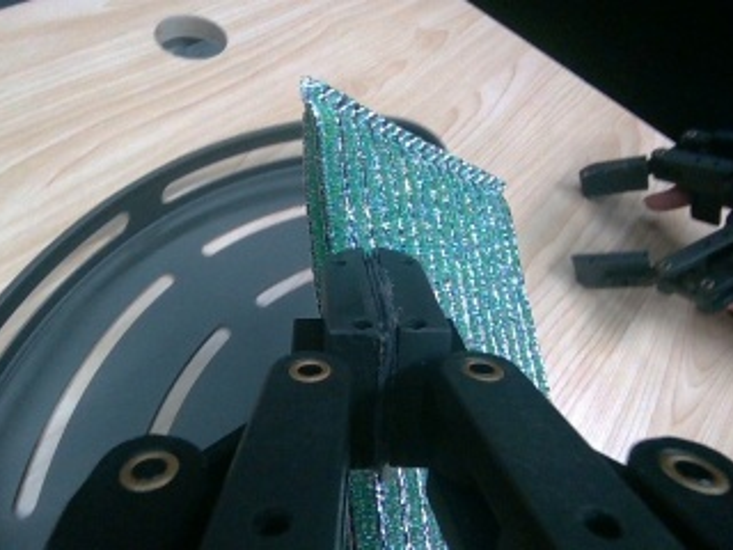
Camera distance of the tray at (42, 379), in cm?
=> Approx. 20.1 cm.
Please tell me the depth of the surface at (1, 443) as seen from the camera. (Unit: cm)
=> Approx. 18.5 cm.
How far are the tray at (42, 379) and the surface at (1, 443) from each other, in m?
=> Approx. 0.029 m.
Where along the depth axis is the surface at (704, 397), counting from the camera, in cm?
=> Approx. 30.4 cm.
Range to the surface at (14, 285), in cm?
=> Approx. 18.1 cm.
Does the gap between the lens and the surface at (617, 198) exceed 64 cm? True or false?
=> False.
